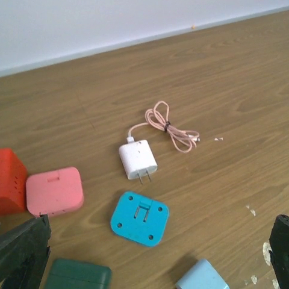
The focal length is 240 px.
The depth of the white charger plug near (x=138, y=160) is 32 cm.
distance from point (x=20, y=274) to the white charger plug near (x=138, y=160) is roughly 24 cm
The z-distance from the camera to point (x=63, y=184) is 30 cm.
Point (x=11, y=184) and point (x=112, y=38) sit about 33 cm from each other.
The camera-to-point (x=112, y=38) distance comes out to 46 cm.
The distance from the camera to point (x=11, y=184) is 26 cm.
